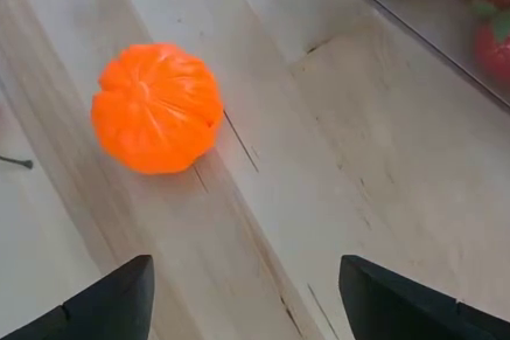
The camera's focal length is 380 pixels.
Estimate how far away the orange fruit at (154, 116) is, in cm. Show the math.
Physical size: about 5.0 cm
Endpoints: (136, 171), (178, 46)
Size in pixels = sqrt((178 - 136)^2 + (171 - 46)^2) = 132 px
Distance from the camera = focal length * physical size / size in pixels = 380 * 5.0 / 132 = 14.4 cm
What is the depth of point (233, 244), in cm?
16.4
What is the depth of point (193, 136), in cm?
14.2
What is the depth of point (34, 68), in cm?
18.6
